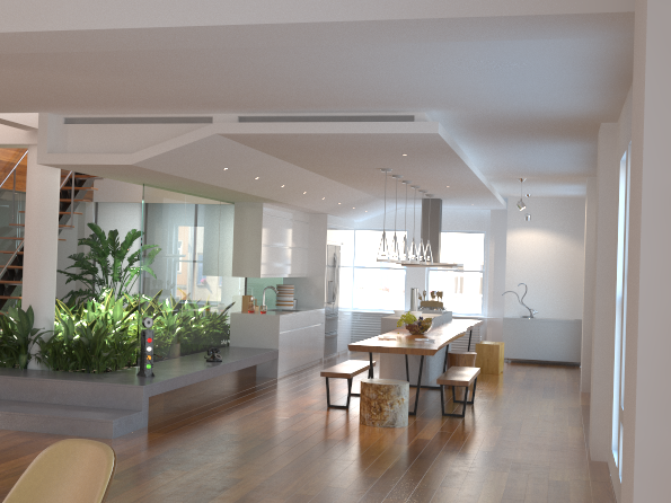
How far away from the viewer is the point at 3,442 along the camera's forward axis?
7770 mm

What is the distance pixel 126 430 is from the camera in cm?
839

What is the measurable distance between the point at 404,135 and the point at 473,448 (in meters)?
2.68

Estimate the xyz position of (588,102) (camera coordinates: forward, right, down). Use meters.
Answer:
(7.17, 1.78, -1.06)

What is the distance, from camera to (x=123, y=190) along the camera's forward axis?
14.1m

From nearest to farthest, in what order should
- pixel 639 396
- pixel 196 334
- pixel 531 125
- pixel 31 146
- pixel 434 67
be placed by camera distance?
pixel 639 396 < pixel 434 67 < pixel 531 125 < pixel 31 146 < pixel 196 334

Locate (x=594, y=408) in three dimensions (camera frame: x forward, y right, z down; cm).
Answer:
(812, 207, 126)

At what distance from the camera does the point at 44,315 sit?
970 centimetres

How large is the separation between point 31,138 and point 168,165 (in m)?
1.86

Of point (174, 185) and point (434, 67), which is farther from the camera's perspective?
point (174, 185)

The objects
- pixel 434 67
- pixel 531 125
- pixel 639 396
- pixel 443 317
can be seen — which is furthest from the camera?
pixel 443 317

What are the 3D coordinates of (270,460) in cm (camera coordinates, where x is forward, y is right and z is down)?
(754, -49, 158)

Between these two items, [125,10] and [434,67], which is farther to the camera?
[434,67]

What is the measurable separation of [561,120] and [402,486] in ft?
10.5

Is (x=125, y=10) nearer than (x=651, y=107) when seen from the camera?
No

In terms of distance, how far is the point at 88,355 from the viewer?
374 inches

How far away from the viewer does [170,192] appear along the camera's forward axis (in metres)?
11.0

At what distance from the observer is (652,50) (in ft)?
11.6

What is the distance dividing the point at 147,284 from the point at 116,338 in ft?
2.31

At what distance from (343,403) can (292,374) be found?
102 inches

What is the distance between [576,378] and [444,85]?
868 centimetres

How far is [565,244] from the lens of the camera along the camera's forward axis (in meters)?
16.6

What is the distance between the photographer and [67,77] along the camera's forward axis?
6.71 metres
